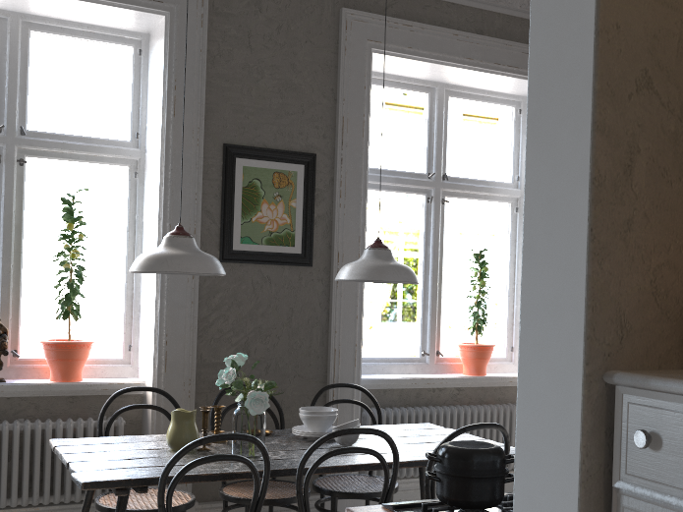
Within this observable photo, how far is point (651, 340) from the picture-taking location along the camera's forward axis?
4.52ft

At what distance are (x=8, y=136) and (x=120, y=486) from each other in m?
2.25

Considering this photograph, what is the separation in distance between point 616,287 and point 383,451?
2483 millimetres

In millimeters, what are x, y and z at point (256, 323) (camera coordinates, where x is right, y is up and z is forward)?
(-449, -362, 4652)

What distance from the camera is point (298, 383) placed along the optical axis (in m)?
4.74

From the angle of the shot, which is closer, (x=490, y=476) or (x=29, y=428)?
(x=490, y=476)

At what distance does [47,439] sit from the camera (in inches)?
170

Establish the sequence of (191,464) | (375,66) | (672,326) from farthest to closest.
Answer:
1. (375,66)
2. (191,464)
3. (672,326)

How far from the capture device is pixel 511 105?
5840 millimetres

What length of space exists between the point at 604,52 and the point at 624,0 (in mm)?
95

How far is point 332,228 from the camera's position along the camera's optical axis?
484 cm

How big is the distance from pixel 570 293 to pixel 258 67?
3.58 meters

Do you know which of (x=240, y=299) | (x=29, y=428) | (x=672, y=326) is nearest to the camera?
(x=672, y=326)

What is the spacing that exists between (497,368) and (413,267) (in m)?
3.90

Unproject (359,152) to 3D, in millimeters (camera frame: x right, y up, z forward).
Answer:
(100, 575, 4895)

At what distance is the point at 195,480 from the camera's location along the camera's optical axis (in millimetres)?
3136

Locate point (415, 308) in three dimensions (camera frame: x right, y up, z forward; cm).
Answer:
(81, -57, 956)

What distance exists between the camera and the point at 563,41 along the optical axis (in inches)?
55.8

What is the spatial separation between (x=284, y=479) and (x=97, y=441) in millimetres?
1259

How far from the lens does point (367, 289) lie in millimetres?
9325

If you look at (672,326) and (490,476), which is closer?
(672,326)

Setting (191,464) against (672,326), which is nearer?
(672,326)

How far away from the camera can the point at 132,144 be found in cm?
481
